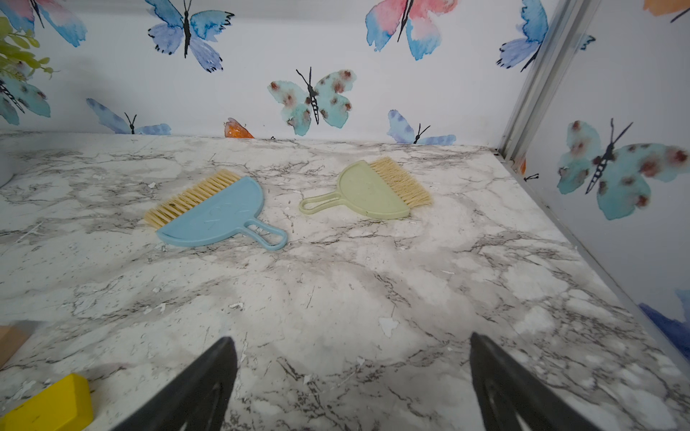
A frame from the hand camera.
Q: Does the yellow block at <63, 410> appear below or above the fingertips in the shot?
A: below
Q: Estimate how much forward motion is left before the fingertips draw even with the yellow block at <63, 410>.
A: 12 mm
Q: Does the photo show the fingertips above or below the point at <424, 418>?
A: above
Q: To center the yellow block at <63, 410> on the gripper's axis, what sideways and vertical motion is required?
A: 162 mm left / 66 mm down
